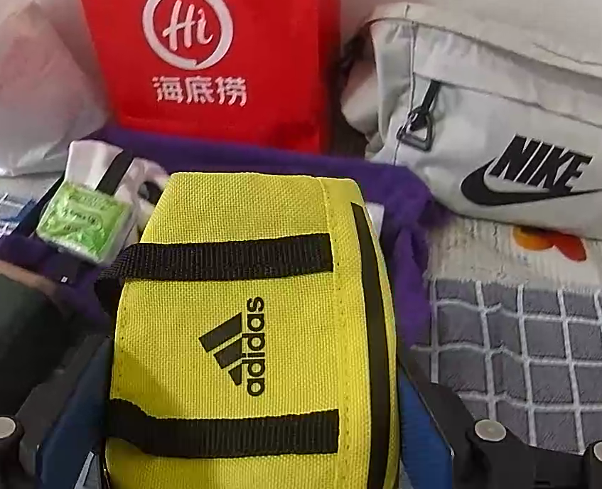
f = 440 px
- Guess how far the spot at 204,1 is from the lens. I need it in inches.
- Close to 12.5 in.
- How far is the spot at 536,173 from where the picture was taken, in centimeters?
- Looks like 34.0 cm.
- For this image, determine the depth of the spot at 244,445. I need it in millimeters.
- Roughly 90 mm from the viewpoint.
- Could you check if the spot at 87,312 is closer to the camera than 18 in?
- Yes.
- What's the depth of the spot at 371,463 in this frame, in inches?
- Its depth is about 3.4 in.
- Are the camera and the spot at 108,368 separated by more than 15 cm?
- No.
